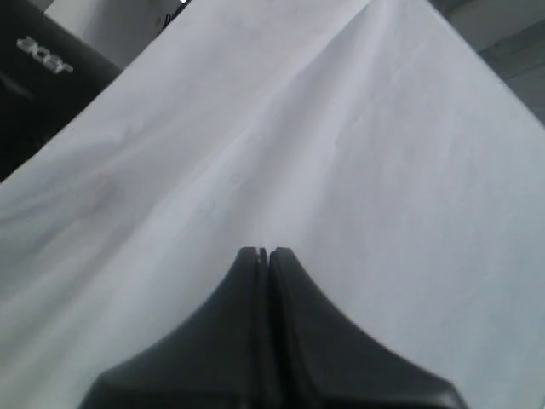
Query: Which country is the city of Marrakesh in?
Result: Marrakesh is in Morocco.
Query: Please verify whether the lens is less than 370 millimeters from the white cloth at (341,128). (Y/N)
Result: N
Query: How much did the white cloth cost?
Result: I can't tell the cloth's price from the photo.
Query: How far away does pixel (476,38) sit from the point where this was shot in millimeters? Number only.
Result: 3430
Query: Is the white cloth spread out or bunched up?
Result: Spread out, slightly wrinkled
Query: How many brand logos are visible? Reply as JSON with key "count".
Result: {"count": 1}
